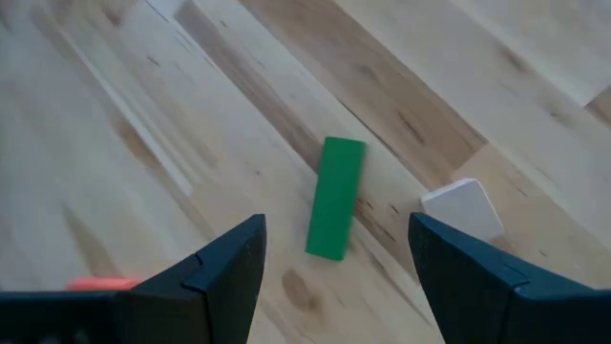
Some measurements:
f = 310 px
Does the direction the gripper faces take it within 10 mm of the green bar seen at (336,199)? -> no
What's the remaining forward stroke to the pale block seen at (462,207), in mm? Reply in plain English. -> Roughly 47 mm ahead of the tips.
left or right of the gripper, the pale block seen at (462,207)? Reply in plain English. -> right
